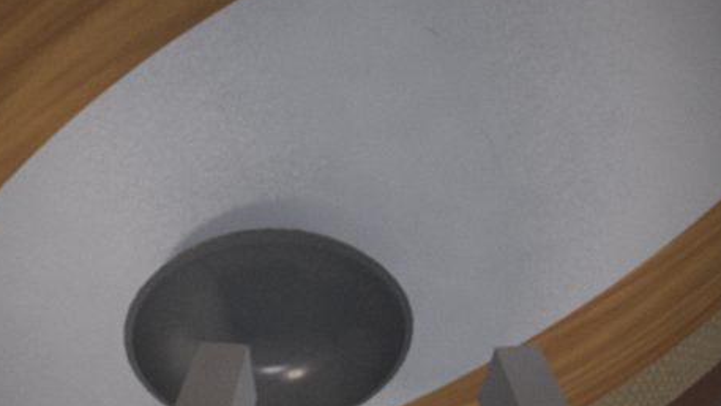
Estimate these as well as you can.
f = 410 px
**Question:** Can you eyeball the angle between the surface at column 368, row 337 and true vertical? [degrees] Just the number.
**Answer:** 43

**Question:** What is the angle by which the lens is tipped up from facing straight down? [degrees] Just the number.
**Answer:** 31

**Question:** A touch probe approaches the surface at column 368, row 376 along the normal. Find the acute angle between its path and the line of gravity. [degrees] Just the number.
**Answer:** 65

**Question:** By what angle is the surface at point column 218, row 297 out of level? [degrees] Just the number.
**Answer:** 0

